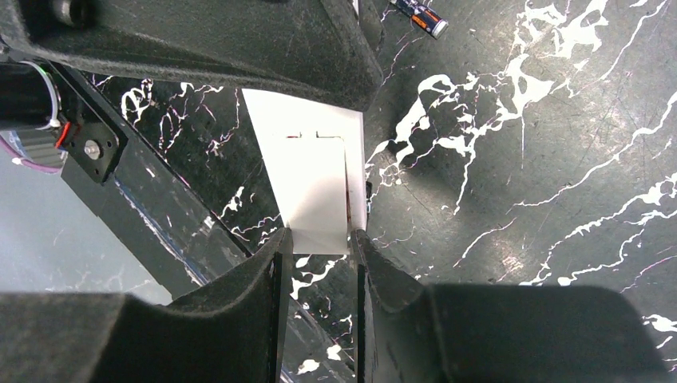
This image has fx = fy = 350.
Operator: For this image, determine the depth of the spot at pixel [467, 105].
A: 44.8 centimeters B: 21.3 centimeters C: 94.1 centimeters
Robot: B
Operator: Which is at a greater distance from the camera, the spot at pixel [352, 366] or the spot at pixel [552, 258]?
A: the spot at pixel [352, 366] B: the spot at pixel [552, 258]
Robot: A
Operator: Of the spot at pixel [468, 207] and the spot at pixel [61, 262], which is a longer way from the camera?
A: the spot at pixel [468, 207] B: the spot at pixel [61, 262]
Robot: B
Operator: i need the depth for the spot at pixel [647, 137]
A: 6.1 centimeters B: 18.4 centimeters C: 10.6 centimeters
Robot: B
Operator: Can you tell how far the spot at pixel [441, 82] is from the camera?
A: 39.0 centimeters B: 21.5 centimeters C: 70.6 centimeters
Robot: B
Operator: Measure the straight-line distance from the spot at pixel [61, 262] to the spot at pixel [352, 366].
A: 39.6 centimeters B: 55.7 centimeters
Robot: A
